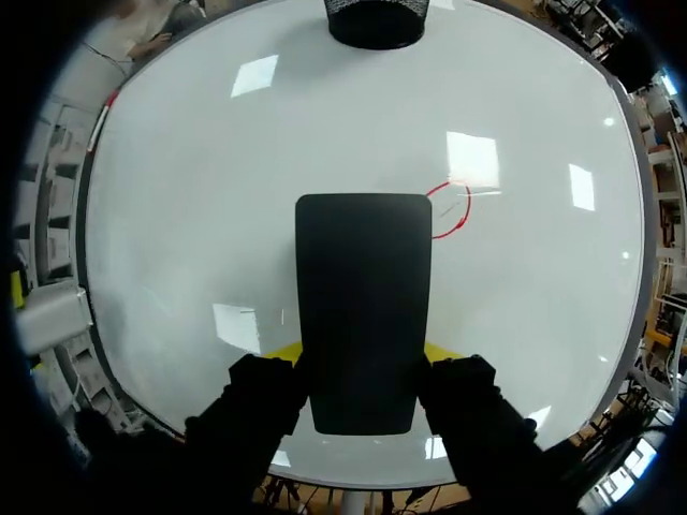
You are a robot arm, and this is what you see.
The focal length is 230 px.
Looking through the camera, the eraser at (364, 311) is about 3.3 in away.
The photo places the point at (317, 160) at a depth of 5.2 in.
Relative to the camera, the point at (546, 246) sits at a depth of 5.0 in.
The eraser at (364, 311) and the point at (317, 160) are 3.9 in apart.
The Euclidean distance from the point at (546, 246) to the point at (256, 180) measures 8.6 in.
The distance separating the point at (234, 168) and the point at (478, 311) is roughly 7.8 in.
